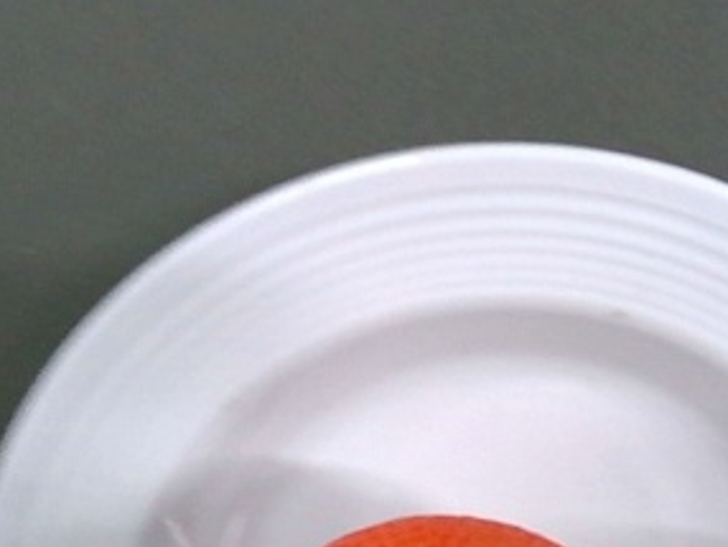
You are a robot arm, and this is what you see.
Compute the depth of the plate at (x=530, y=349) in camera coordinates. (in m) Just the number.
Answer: 0.201
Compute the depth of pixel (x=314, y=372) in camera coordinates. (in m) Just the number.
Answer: 0.201
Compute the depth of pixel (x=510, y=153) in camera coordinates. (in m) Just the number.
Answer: 0.182
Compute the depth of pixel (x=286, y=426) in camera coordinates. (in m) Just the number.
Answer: 0.207
